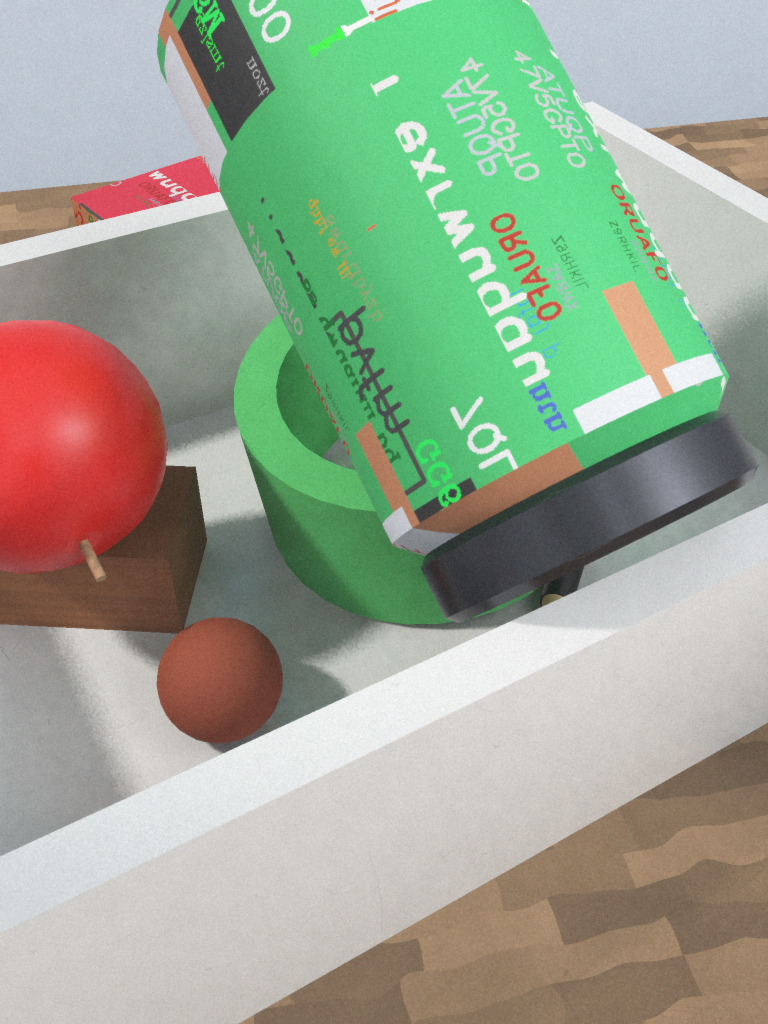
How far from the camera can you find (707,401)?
189mm

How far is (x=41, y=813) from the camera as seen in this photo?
0.798 feet

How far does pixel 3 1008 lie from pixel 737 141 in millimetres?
513

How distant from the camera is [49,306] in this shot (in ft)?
0.986

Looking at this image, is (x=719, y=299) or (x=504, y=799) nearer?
(x=504, y=799)

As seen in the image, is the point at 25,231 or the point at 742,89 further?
the point at 742,89

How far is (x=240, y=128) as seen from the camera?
7.69 inches

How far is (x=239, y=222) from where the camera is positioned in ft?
0.690

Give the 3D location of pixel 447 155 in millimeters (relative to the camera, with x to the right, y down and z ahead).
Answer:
(11, -62, 180)

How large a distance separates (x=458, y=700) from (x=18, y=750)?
131 mm

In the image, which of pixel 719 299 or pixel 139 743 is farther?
pixel 719 299

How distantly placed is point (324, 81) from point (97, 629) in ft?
0.536

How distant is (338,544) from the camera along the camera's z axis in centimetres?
26.5

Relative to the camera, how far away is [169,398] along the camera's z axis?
343 millimetres

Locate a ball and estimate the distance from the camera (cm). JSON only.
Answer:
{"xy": [219, 680], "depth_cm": 23.8}

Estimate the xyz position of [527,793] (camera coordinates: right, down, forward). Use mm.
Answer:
(30, 59, 216)

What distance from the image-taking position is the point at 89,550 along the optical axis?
0.235 m

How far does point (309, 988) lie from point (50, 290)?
200mm
